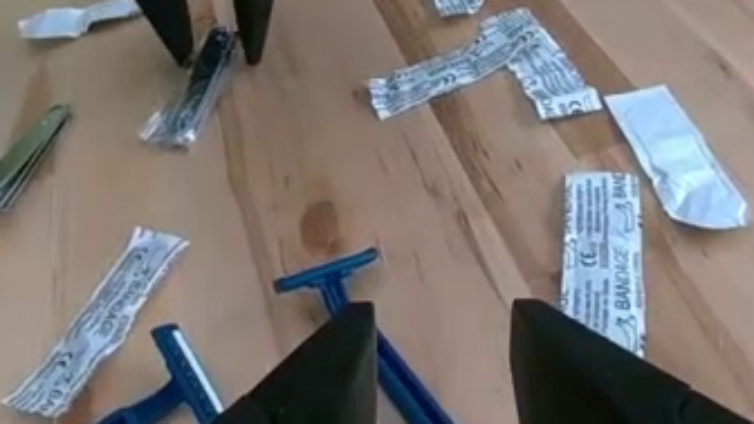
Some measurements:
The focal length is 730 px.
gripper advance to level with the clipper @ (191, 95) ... 0.275 m
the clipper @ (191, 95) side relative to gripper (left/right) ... left
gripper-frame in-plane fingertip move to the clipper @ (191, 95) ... left: 0.110 m and down: 0.026 m
